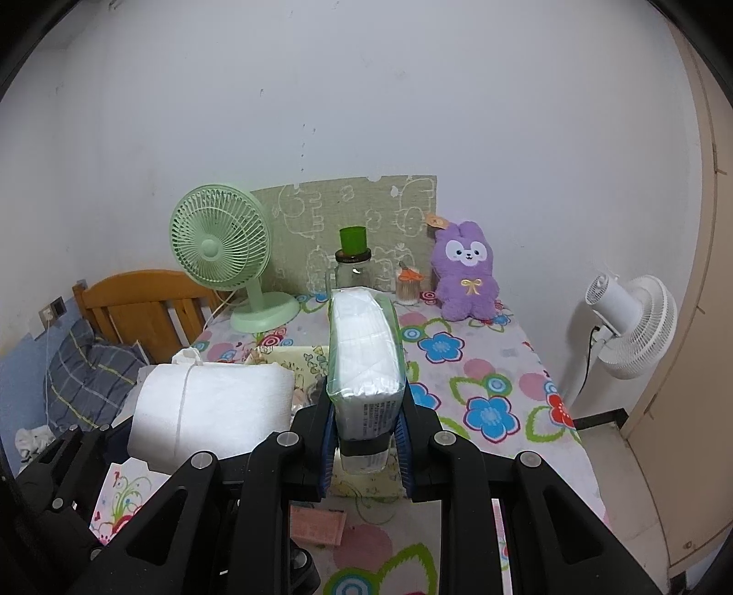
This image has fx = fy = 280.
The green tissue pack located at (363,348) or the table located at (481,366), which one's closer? The green tissue pack.
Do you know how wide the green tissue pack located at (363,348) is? Approx. 2.4 cm.
